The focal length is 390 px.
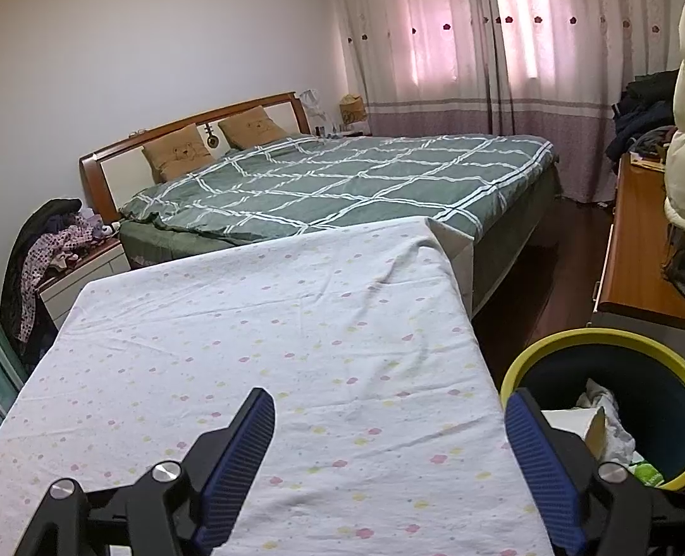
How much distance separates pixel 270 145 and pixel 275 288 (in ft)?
7.67

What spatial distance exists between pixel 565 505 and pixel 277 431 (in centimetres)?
26.3

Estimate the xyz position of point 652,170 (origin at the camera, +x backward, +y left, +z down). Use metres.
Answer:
(-1.302, -1.385, -0.519)

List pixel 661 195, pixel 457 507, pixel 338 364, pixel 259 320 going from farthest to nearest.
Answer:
pixel 661 195, pixel 259 320, pixel 338 364, pixel 457 507

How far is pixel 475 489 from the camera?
214 mm

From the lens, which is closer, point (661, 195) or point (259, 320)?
point (259, 320)

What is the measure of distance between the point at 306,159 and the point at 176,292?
2.01 metres

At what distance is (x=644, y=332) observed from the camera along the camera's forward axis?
559 millimetres

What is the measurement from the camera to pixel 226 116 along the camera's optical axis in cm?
268.1

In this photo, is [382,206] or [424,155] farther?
[424,155]

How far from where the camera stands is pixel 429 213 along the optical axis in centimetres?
113.6

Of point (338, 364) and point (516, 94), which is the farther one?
point (516, 94)

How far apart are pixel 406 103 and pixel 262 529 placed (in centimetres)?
349.1

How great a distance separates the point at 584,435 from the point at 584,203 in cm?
286.3

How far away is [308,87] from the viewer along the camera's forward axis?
3243 millimetres

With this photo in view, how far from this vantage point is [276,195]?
1689 millimetres

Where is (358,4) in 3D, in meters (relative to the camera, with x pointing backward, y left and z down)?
(-2.986, -0.065, -2.576)

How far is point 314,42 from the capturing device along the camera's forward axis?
3.16 metres

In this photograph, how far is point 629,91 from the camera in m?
1.86

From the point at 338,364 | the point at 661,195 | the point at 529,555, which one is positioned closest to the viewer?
the point at 529,555

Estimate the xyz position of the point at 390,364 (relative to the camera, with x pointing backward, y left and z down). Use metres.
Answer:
(-0.341, -0.042, 0.077)

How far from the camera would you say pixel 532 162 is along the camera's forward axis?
1.63m

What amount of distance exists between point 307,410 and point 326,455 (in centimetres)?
5.0
